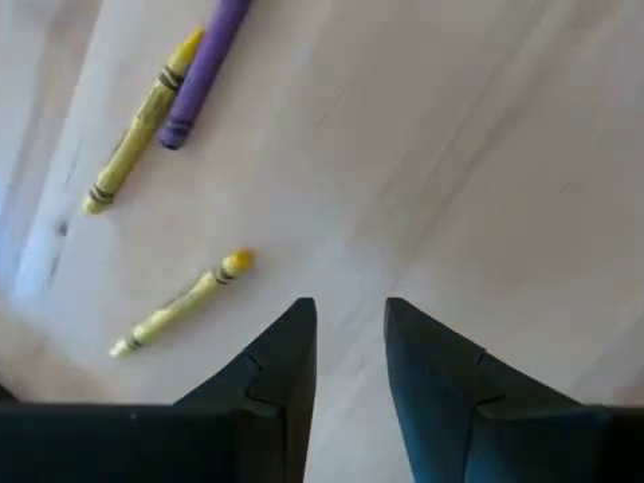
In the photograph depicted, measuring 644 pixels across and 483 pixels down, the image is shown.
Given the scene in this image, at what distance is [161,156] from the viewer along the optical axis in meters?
0.175

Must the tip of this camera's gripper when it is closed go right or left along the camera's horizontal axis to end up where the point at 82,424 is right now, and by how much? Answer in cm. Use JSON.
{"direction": "left", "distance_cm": 2.7}

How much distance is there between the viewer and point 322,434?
0.582 ft

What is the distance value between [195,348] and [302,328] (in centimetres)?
12.2

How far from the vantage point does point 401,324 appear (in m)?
0.088

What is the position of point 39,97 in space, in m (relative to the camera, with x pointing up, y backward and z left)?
(0.064, -0.189, 0.125)

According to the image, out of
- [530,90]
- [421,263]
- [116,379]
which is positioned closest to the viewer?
[530,90]

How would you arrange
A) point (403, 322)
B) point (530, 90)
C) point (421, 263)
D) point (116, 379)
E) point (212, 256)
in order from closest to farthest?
point (403, 322)
point (530, 90)
point (421, 263)
point (212, 256)
point (116, 379)

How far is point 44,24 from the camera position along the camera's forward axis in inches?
7.10

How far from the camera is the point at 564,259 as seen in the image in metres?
0.136

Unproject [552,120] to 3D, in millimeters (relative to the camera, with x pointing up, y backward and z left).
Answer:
(36, -129, -68)

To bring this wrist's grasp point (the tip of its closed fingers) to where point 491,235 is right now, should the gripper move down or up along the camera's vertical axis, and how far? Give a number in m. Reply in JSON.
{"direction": "up", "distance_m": 0.022}

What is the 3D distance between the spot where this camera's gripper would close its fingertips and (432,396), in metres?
0.037

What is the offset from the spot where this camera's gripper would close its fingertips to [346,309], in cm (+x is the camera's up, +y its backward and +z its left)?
(-0.5, -5.3, -0.1)

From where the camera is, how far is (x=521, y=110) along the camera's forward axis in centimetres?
13.1

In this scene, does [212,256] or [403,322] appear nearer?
[403,322]

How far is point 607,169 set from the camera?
0.417 ft

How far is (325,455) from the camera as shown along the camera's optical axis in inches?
7.05

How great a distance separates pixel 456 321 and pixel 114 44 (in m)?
0.169

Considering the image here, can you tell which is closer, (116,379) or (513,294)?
(513,294)

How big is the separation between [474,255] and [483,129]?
1.59 inches

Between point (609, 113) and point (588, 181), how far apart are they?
0.065 ft

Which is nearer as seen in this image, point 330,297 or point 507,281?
point 507,281

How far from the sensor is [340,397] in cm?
17.1

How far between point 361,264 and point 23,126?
0.168 metres

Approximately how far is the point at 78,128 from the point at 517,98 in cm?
17.3

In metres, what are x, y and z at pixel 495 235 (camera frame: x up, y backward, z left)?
(0.002, -0.141, -0.056)
